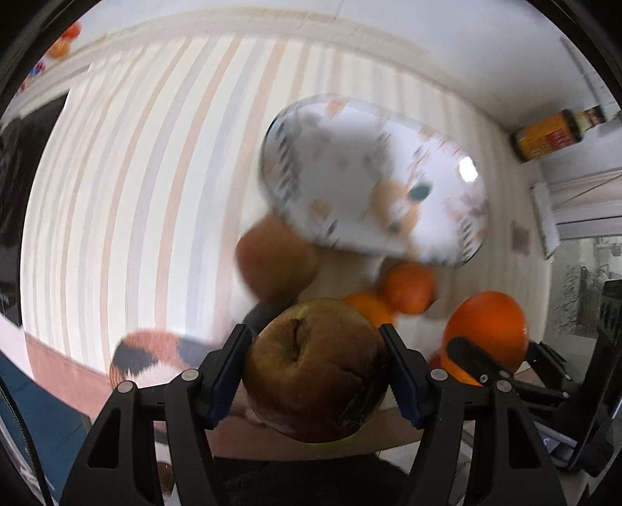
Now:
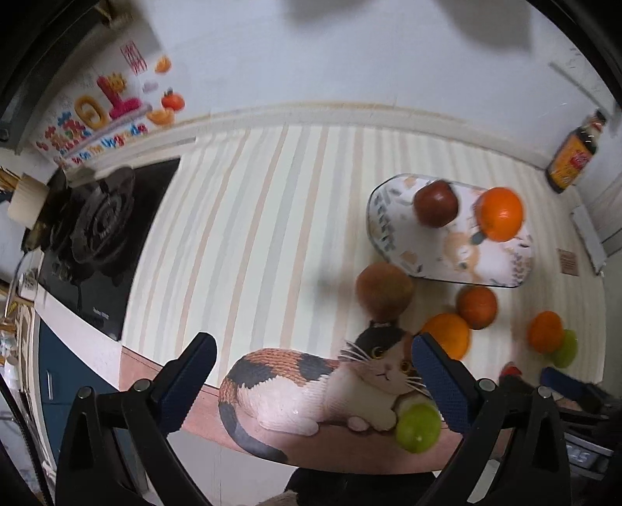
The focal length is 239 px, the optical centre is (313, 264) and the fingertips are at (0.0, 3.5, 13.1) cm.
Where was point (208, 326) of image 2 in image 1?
[84, 302]
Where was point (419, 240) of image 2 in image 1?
[337, 187]
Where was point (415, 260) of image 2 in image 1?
[328, 214]
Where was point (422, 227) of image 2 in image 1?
[344, 170]
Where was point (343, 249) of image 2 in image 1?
[228, 198]
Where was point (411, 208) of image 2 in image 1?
[331, 143]
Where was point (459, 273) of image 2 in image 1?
[389, 238]
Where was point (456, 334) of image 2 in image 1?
[380, 317]
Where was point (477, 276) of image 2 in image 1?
[412, 243]
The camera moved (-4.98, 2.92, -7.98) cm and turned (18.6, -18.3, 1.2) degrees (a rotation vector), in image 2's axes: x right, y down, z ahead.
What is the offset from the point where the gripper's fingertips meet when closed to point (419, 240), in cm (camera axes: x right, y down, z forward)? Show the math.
Match in image 1: (337, 187)
Lens distortion: small
With the camera's turn undone = (337, 187) rotated by (-18.6, 18.3, -1.2) degrees = (416, 263)
Parallax in y = 263 - 240 = 23 px
Pixels from centre = 263 - 264 = -1 px
Depth = (focal length × move down - pixels from centre × move ahead) / parallax = (239 × 2.92 - (-1) × (-7.98)) / 23 = (697.88 - 7.98) / 23 = 689.9 / 23 = 30.0 cm
Right of the camera ≈ 14.4 cm
Down from the camera ≈ -3.2 cm
Offset = (right, down, depth) - fingertips = (14.4, -3.2, 30.0) - (0.0, 3.5, 13.1) = (14.4, -6.7, 16.9) cm
Would closing now pinch that exact spot? no
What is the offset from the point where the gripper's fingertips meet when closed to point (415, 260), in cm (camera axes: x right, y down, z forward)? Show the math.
Match in image 1: (328, 214)
Lens distortion: small
With the camera's turn undone = (328, 214) rotated by (-18.6, 18.3, -1.2) degrees = (409, 291)
Parallax in y = 291 - 260 = 31 px
Pixels from centre = 291 - 264 = 27 px
Depth = (focal length × move down - pixels from centre × move ahead) / parallax = (239 × 2.92 - 27 × (-7.98)) / 31 = (697.88 - (-215.46)) / 31 = 913.34 / 31 = 29.5 cm
Right of the camera ≈ 13.5 cm
Down from the camera ≈ -0.5 cm
Offset = (right, down, depth) - fingertips = (13.5, -0.5, 29.5) - (0.0, 3.5, 13.1) = (13.5, -4.0, 16.4) cm
Would closing now pinch that exact spot? no
